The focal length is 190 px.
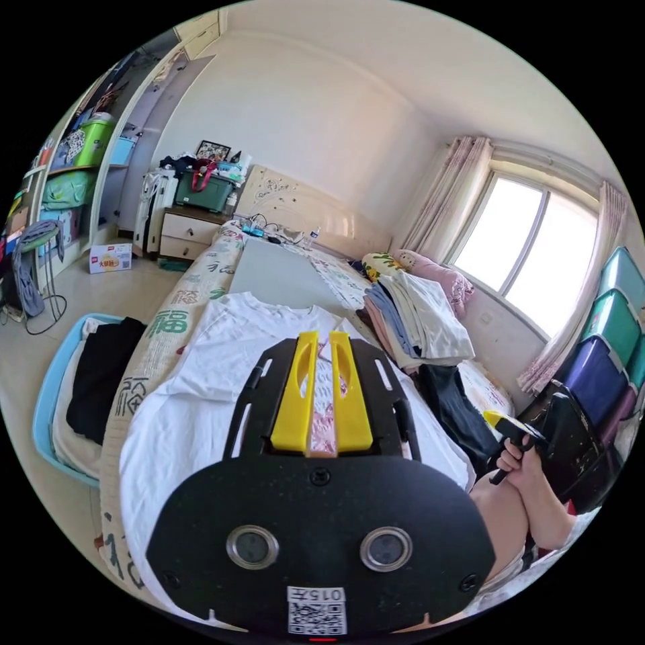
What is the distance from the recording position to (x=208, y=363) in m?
0.33

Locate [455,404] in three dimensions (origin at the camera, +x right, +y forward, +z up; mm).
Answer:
(523, 618, -302)

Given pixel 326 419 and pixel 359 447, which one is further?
pixel 326 419

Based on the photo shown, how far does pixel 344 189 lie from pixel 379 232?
93.0 cm

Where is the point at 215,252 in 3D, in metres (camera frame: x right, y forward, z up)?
(-0.605, 0.881, 0.417)

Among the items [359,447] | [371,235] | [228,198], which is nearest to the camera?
[359,447]

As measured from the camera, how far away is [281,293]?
749mm

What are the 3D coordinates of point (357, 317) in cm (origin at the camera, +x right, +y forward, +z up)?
(15.4, 91.5, 5.8)

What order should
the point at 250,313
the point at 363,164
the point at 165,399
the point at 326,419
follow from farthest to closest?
the point at 363,164 > the point at 250,313 > the point at 326,419 > the point at 165,399

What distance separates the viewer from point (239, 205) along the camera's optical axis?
181.0cm

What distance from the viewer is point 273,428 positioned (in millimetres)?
65

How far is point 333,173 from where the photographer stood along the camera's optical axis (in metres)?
2.01

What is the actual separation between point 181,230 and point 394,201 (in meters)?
2.97

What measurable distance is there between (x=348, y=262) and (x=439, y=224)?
1.40 metres

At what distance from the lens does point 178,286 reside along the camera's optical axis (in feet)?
1.77

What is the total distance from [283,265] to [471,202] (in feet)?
8.78

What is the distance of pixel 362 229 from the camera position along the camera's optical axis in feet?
8.64

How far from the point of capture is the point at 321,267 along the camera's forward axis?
152.4cm

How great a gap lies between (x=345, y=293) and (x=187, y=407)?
1.07 metres

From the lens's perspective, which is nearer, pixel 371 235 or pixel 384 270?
pixel 384 270

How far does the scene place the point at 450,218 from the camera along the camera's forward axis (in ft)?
6.20

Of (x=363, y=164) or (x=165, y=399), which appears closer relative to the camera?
(x=165, y=399)

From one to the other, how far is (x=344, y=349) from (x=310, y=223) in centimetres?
260.4
